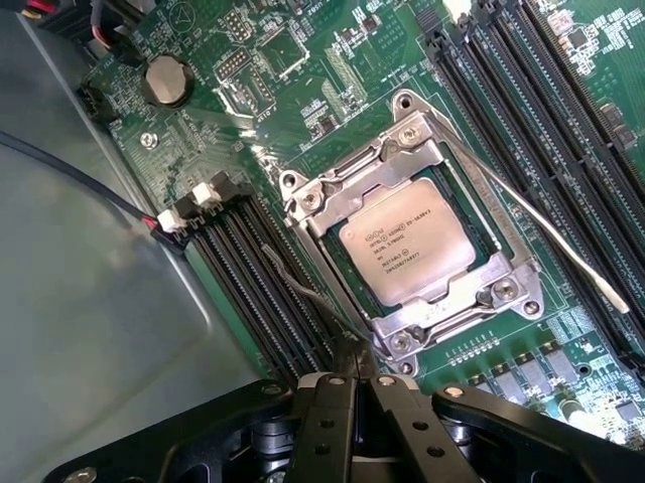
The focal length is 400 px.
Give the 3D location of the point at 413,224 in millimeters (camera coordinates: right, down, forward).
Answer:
(35, -8, 152)

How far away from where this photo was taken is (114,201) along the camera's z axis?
0.545ft

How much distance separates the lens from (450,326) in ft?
0.516

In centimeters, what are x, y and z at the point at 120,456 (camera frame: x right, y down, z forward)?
(-3.8, 4.0, 7.4)

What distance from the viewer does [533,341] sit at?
0.511 ft

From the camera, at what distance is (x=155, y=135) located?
0.180 meters

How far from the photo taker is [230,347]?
0.183m

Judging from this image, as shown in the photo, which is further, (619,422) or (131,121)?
(131,121)

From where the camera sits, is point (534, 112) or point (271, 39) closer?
point (534, 112)

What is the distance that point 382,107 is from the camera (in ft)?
0.512

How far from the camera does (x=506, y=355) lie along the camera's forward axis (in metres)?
0.159

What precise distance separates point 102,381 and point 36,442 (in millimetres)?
25

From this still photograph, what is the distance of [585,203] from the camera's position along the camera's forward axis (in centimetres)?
14.1

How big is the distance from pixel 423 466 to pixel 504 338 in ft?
0.348

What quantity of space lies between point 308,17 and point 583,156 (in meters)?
0.116

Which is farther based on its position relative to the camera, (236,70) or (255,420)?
(236,70)

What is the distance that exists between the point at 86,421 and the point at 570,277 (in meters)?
0.168

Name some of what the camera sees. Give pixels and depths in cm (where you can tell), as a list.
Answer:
- black-framed metal socket (428, 136): 14.7 cm
- cpu (405, 240): 15.4 cm
- thin wire lever (303, 293)
- coin battery (166, 77): 17.0 cm
